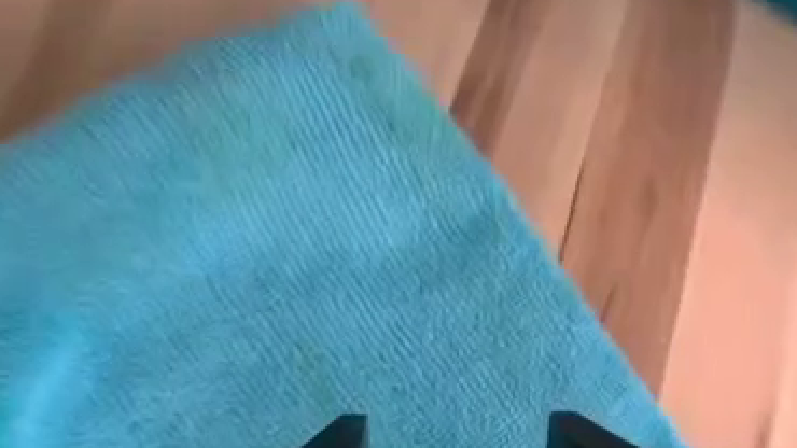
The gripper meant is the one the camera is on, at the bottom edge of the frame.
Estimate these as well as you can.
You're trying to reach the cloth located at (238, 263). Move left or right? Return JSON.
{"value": "left"}
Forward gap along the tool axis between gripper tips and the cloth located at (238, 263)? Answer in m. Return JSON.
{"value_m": 0.064}
